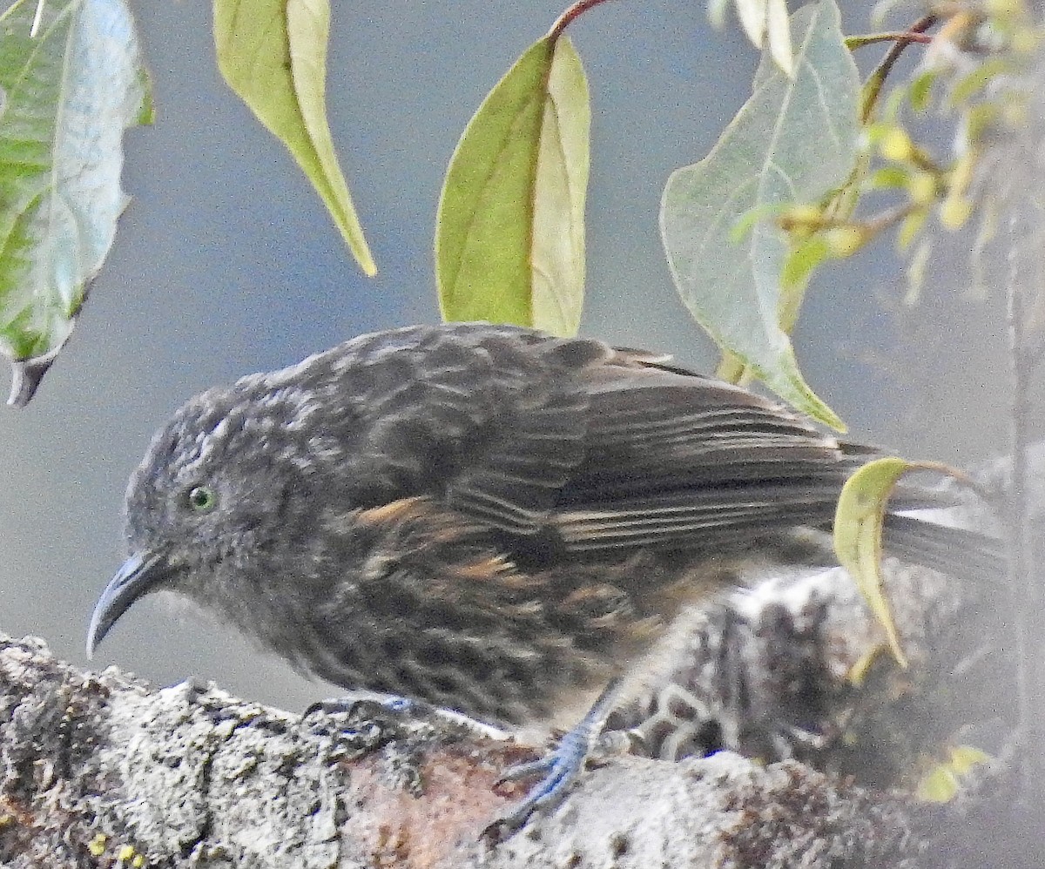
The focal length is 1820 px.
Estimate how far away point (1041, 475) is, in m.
0.275
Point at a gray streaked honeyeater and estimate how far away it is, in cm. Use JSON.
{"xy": [482, 512], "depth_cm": 32.5}
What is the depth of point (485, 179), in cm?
33.3
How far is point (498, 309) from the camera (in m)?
0.339
